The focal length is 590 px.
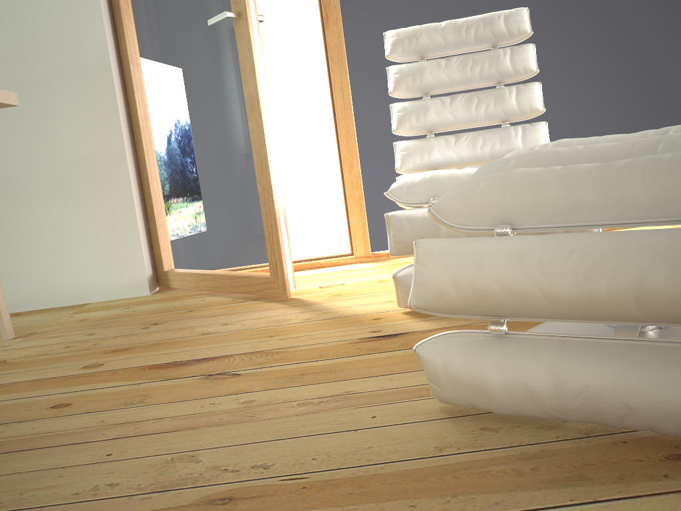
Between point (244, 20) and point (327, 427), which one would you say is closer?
point (327, 427)

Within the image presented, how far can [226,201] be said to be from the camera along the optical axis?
2.28 meters

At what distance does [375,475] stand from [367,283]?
1.42 meters

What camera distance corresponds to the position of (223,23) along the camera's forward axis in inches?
83.0

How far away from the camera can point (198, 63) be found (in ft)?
7.40

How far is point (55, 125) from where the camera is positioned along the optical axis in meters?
2.56

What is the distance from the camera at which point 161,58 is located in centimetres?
243

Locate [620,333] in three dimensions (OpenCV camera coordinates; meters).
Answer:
(0.50, 0.17, 1.05)

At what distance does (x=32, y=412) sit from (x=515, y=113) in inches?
71.0

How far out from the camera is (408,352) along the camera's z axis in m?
1.36

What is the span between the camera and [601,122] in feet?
8.92

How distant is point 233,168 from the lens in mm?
2211

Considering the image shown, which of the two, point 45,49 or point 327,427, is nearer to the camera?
point 327,427

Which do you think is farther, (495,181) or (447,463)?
(495,181)

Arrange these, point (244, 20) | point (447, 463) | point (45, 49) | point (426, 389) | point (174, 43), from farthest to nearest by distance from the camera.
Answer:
1. point (45, 49)
2. point (174, 43)
3. point (244, 20)
4. point (426, 389)
5. point (447, 463)

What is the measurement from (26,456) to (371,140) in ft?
6.55

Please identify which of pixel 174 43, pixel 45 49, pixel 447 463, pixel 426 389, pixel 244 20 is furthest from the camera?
pixel 45 49

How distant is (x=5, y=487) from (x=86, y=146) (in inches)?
74.6

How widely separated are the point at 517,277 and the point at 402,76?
158cm

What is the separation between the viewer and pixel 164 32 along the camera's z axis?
238 cm

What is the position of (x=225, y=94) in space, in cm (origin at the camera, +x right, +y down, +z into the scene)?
(-42, -53, 217)

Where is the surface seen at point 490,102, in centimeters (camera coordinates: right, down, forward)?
(55, -50, 218)

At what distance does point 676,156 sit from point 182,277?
6.94 feet
